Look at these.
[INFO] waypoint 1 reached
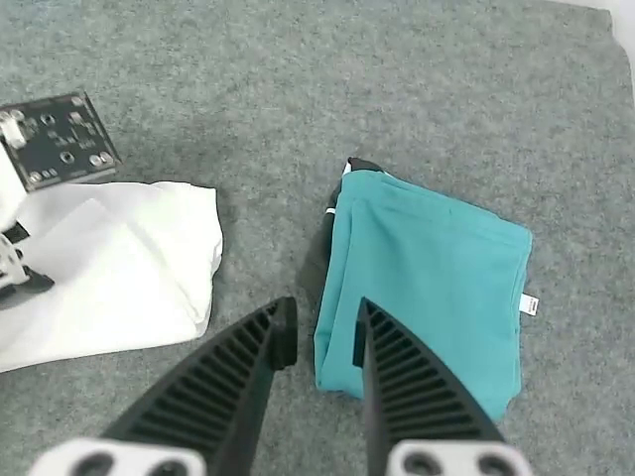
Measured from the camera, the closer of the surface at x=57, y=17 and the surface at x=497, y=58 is the surface at x=57, y=17.
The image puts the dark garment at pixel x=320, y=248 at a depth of 35.6 centimeters.
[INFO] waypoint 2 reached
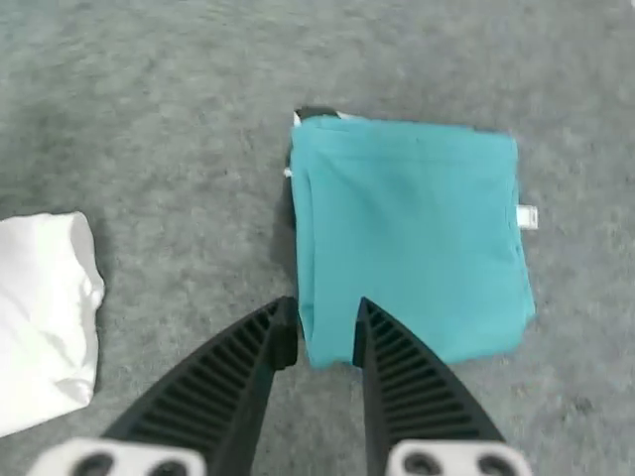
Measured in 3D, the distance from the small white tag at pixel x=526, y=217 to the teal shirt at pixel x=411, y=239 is 8.6 centimeters.
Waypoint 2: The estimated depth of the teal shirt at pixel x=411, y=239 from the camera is 29.6 centimeters.
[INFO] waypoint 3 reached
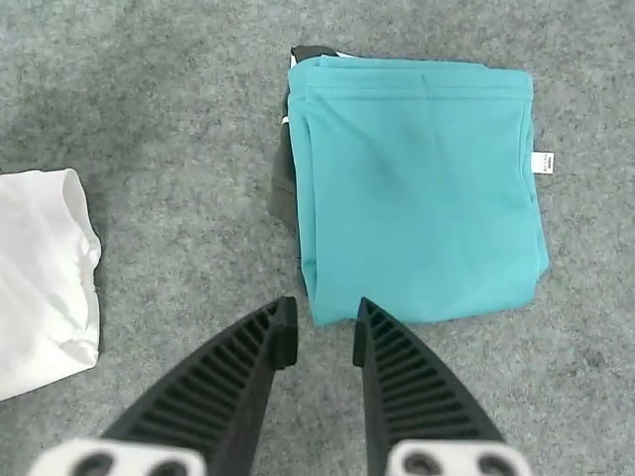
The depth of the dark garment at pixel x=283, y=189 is 29.5 centimeters.
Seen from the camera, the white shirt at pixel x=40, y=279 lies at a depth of 28.8 centimeters.
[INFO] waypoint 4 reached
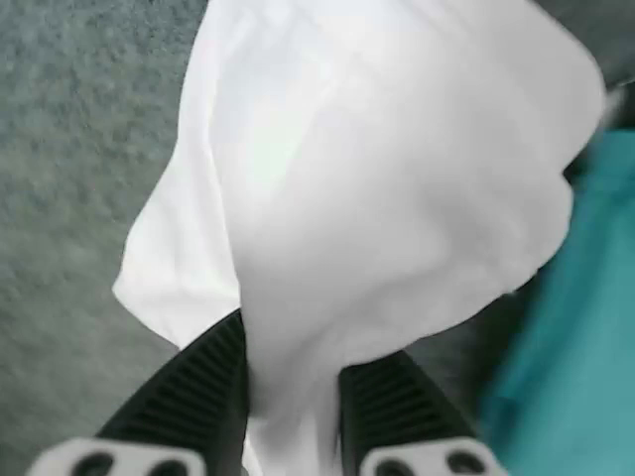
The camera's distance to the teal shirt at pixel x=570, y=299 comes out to 19.4 centimeters.
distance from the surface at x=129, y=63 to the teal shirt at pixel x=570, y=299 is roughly 22.3 centimeters
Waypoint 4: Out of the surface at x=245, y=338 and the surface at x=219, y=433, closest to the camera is the surface at x=219, y=433.
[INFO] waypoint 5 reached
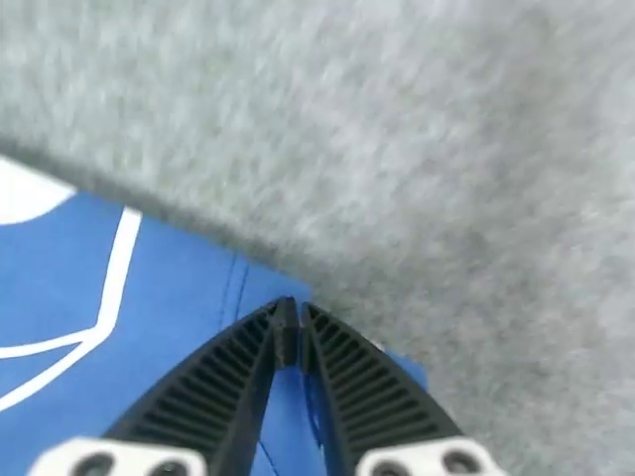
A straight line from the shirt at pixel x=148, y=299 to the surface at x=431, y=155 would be 10.1 centimeters long.
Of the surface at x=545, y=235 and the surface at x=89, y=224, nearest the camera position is the surface at x=89, y=224.
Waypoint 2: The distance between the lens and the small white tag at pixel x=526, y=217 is 31.3 centimeters.
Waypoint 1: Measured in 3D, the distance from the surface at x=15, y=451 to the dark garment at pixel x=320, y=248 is 24.1 centimeters.
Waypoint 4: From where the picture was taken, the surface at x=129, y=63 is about 20.5 centimeters away.
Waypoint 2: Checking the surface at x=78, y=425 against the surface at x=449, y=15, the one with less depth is the surface at x=78, y=425.
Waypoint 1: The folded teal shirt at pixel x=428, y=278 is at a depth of 33.3 centimeters.
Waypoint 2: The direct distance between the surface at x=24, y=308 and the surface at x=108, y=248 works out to 6.4 centimeters.
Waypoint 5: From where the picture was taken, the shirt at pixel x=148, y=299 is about 13.0 centimeters away.
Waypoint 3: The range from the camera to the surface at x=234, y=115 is 31.3 centimeters.
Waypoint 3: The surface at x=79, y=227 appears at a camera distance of 29.4 centimeters.
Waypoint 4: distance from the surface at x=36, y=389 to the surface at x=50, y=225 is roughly 9.7 centimeters
